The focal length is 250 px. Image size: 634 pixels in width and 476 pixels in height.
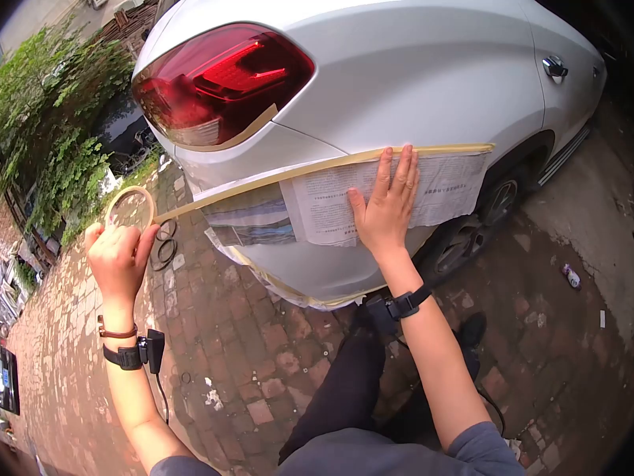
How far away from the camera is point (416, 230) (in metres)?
0.454

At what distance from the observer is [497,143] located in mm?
372

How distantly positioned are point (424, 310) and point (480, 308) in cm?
96.3

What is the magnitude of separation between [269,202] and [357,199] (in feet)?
0.452

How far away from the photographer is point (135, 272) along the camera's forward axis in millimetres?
255

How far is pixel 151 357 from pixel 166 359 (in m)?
1.300

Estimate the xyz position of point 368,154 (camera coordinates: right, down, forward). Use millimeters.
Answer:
(75, -119, 332)

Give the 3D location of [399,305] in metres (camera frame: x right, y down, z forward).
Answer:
(0.130, 0.107, 0.360)

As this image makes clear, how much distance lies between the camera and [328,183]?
0.359 m

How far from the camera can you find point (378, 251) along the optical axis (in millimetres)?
382

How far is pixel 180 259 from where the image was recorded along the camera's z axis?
1.604m

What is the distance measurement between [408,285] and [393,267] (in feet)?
0.123

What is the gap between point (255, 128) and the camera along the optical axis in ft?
0.925

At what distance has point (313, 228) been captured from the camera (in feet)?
1.337

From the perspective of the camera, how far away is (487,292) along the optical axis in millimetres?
1054

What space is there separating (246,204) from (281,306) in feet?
3.120

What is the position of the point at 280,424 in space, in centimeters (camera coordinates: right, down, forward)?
(-17.2, 89.4, 91.2)
